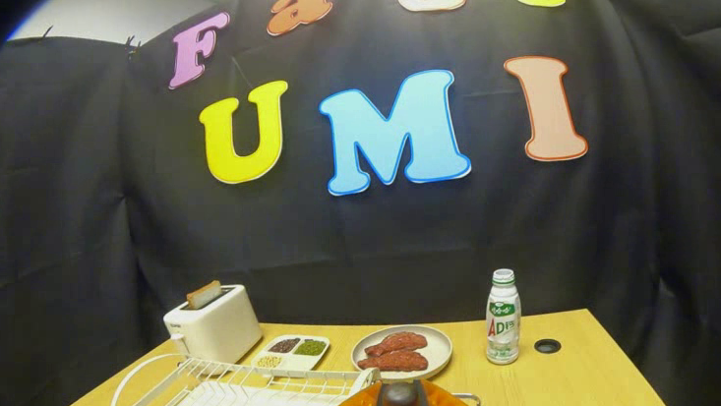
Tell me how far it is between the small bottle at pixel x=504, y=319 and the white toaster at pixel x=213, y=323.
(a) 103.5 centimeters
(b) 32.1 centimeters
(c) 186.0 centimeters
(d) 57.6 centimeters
d
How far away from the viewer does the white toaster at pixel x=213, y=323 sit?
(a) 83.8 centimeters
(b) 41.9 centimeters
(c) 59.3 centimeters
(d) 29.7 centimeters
c
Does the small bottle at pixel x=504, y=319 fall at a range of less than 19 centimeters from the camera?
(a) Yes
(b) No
b
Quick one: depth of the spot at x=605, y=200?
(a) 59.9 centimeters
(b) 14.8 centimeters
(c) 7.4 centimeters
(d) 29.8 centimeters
a
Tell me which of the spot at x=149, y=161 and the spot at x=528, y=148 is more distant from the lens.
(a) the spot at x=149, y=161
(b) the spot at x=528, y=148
a
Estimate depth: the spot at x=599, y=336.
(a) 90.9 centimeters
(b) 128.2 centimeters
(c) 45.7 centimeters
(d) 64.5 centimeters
c
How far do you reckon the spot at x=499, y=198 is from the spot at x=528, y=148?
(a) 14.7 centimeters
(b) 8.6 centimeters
a
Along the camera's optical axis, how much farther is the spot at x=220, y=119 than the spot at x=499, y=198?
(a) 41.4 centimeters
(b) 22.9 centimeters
b
